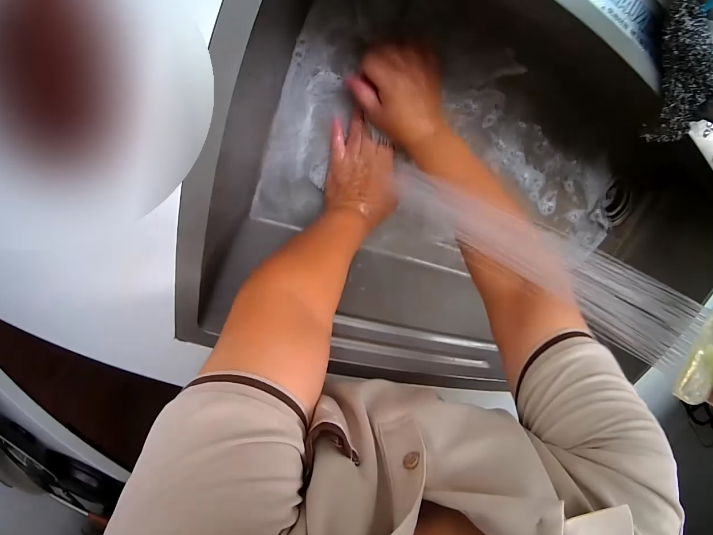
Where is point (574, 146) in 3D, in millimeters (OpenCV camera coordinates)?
(334, -187, 443)

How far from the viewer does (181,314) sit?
0.30 m

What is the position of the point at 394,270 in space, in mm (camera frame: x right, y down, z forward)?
(54, 4, 506)

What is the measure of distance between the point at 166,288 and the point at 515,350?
31.0 centimetres

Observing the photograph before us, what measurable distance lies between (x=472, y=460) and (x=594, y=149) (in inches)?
20.07

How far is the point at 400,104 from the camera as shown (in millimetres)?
346

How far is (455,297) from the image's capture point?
0.52m

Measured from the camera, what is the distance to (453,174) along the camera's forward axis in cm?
35.9

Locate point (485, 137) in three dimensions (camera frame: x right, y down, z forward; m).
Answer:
(0.174, -0.176, 0.431)

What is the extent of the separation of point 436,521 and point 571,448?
101mm

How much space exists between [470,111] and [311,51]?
0.698 feet

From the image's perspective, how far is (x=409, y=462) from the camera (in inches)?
7.59

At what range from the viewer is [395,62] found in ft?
1.09

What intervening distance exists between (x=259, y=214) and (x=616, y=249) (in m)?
0.67

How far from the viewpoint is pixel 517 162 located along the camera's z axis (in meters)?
0.46

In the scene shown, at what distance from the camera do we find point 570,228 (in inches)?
21.28

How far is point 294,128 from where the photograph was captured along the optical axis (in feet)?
1.34
